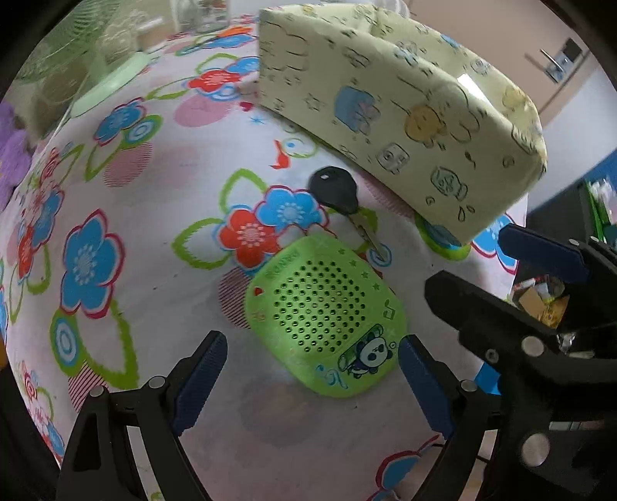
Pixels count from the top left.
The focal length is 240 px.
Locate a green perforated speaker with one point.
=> (328,315)
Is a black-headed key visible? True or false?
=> true
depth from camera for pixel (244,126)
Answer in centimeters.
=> 16.6
